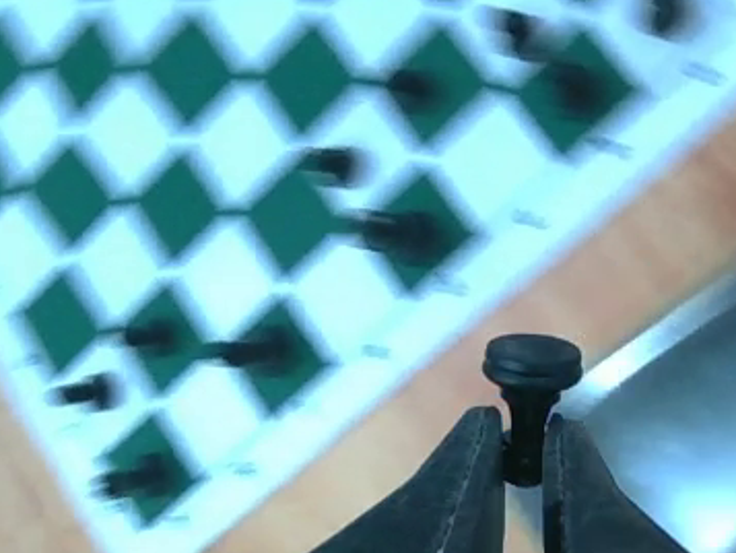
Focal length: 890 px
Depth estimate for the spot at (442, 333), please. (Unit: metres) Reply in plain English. Its depth is about 0.317 m.
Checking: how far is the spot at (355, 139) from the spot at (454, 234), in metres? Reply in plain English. approx 0.053 m
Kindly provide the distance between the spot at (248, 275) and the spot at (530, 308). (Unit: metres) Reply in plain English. The distance is about 0.115 m.
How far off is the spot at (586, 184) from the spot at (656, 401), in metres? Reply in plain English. Around 0.077 m.
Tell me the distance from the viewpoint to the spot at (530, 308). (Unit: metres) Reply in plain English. That's 0.303 m.
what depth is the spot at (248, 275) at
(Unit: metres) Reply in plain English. 0.358 m from the camera.
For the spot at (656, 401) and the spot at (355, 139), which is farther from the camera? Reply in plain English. The spot at (355, 139) is the more distant one.
